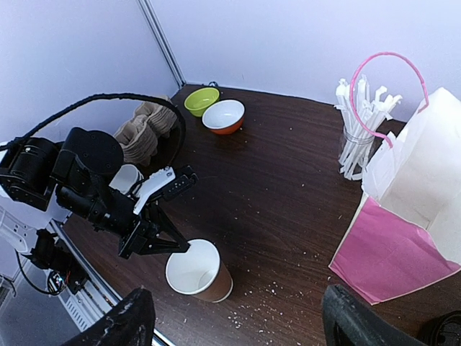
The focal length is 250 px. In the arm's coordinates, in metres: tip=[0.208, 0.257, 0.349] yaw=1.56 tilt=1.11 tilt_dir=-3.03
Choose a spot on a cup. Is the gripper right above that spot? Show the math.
Cup: at (197, 274)
Spot straight below the gripper: (286, 328)
Error right in the picture ≈ -0.122 m
Error up in the picture ≈ 0.085 m
Picture right, in the arm's axes = (cos(yaw), sin(yaw)) = (cos(1.56), sin(1.56)) = (0.011, 1.000)
Picture up, in the arm's axes = (-sin(yaw), cos(yaw)) = (-1.000, 0.011)
Move = error right × picture right + error up × picture up = -0.122 × (0.011, 1.000) + 0.085 × (-1.000, 0.011) = (-0.086, -0.121) m
Target = tip + move = (0.208, 0.257) + (-0.086, -0.121) = (0.122, 0.136) m
Length of the move = √((-0.086)² + (-0.121)²) = 0.148 m
Lined up (within 0.02 m)? 0.148 ≥ 0.02, so no
